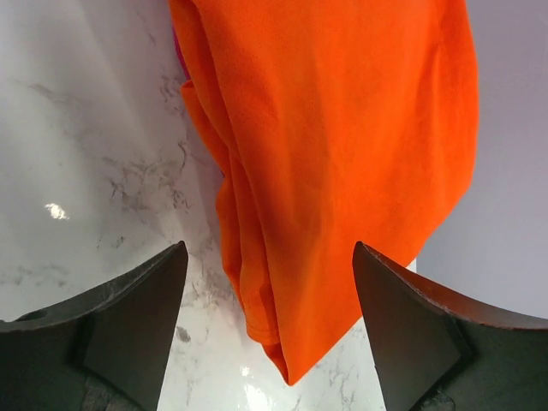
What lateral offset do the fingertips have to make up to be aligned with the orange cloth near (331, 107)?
29 mm to the right, approximately.
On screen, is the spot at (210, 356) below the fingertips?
Yes.
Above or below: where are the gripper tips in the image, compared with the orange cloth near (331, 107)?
In the image, the gripper tips are below the orange cloth near (331, 107).
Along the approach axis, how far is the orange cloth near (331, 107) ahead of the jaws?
Around 48 mm to go.
